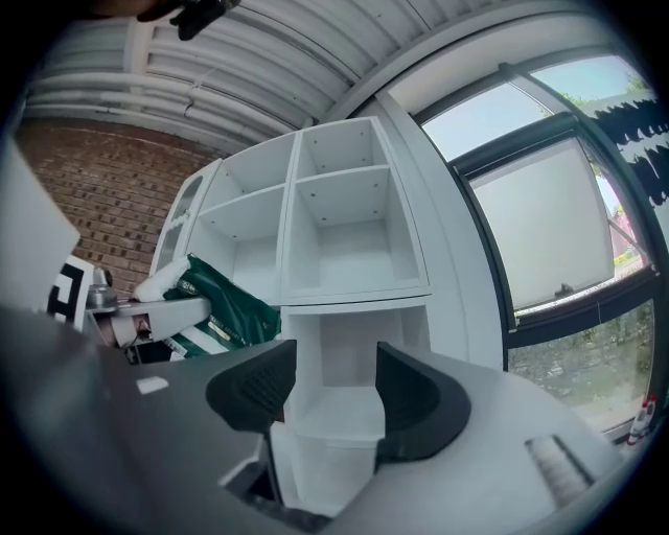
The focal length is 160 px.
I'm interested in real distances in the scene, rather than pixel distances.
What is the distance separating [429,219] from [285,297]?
0.502 metres

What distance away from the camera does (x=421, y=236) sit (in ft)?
0.936

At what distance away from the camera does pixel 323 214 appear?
0.530 metres

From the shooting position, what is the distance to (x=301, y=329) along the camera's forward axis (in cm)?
33.4

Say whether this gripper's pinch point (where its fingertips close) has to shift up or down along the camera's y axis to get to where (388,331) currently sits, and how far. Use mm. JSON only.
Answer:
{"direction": "down", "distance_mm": 149}

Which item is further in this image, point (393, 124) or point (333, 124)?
point (393, 124)

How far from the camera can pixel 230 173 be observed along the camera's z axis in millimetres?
622

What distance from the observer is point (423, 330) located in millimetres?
255

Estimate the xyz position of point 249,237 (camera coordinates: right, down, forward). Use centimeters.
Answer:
(-38.4, -12.0, 64.2)

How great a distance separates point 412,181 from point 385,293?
525mm

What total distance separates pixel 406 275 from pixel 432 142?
3.143ft

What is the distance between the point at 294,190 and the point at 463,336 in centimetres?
60.8

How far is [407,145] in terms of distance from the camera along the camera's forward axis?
58.9 cm

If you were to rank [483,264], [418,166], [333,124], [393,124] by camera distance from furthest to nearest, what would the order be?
1. [393,124]
2. [418,166]
3. [333,124]
4. [483,264]

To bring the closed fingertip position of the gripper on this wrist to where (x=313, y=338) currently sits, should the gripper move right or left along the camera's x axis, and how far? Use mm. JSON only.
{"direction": "left", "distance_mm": 55}

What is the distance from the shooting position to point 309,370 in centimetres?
34.5

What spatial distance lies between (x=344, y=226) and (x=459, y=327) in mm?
506

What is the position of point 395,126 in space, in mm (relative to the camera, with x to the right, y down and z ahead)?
(320, -742, 656)

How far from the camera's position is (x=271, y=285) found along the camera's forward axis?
0.583 meters

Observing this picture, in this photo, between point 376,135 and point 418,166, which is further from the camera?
point 418,166

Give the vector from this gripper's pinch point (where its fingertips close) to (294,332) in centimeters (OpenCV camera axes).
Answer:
(-7.6, 8.3, 18.8)

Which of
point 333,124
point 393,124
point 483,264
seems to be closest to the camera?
point 483,264

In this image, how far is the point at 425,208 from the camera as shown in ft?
1.621

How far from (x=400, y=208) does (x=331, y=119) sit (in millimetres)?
1307

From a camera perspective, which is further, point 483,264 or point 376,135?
point 376,135

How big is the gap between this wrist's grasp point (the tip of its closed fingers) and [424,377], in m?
0.072

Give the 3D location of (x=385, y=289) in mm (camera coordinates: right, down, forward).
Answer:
(86, 44, 266)
